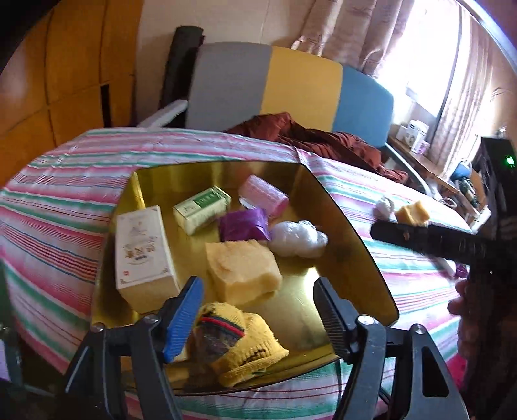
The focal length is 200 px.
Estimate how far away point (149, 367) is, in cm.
4.5
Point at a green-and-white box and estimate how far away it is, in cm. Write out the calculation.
Location: (202, 207)
Edges: (194, 195), (210, 220)
Size in the image = √((210 - 194)² + (220 - 195)²) = 30 px
True size ≈ 3.9 cm
Depth = focal length × true size / size in the image = 200 × 3.9 / 30 = 26.0 cm
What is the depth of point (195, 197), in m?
0.248
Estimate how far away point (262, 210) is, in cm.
25.8
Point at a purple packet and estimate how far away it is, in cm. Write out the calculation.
Location: (244, 225)
Edges: (218, 225), (268, 224)
Size in the image = √((268 - 218)² + (225 - 224)²) = 50 px
True size ≈ 6.1 cm
Depth = focal length × true size / size in the image = 200 × 6.1 / 50 = 24.4 cm
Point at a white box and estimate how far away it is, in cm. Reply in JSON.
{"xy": [142, 249], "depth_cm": 15.6}
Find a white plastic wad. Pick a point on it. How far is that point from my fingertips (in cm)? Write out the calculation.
Where the fingertips would meet: at (256, 278), depth ≈ 13.1 cm
White plastic wad: at (299, 239), depth ≈ 22.4 cm
Forward = object depth - fingertip depth = 22.4 - 13.1 = 9.3 cm
Right of the fingertips ≈ 4.8 cm
Down from the fingertips ≈ -2.0 cm
Distance = √(forward² + right² + down²) = √(9.3² + 4.8² + (-2.0)²) = 10.7 cm
